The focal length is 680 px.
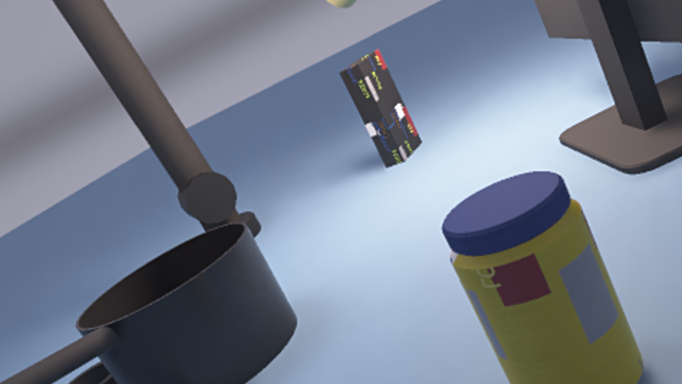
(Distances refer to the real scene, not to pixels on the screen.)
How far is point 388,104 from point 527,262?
819 millimetres

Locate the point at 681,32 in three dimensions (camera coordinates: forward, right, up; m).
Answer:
(0.614, 0.299, 0.139)

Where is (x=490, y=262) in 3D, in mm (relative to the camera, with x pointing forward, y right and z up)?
(355, 78, -37)

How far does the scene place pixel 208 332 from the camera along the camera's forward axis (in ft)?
2.033

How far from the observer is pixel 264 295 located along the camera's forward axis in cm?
66.9

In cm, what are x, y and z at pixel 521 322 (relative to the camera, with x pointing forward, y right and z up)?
(36.0, 9.7, -7.0)

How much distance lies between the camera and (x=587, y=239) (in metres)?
0.361

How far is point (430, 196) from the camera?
900mm

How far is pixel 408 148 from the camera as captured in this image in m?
1.160

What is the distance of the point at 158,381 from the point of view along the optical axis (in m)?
0.624

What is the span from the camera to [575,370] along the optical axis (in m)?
0.362

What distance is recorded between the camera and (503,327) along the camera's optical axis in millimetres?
369

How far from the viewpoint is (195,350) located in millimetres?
617
